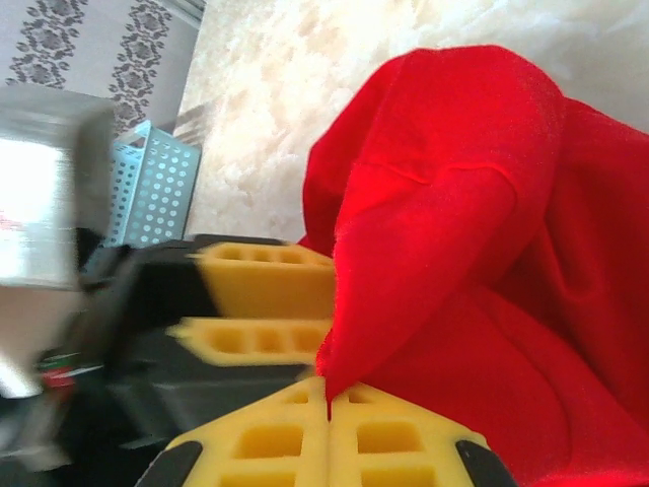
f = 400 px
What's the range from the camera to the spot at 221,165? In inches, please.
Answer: 21.3in.
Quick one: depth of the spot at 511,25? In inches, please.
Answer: 10.6in.
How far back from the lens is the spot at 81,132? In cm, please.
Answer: 9.2cm.
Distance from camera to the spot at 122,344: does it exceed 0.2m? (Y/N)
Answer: N.
